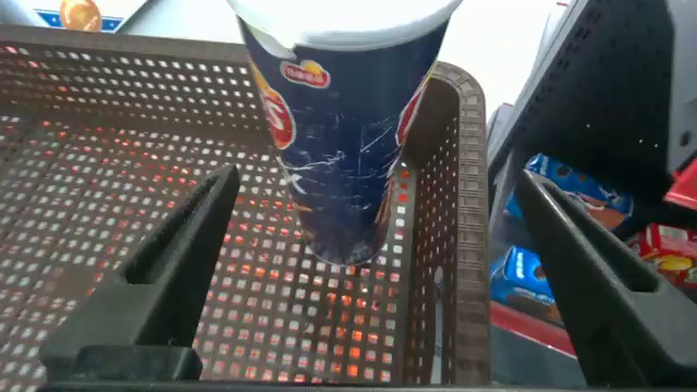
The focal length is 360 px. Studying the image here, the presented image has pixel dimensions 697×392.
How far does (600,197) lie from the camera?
0.42m

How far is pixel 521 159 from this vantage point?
486mm

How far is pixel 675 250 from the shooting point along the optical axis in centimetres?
38.7
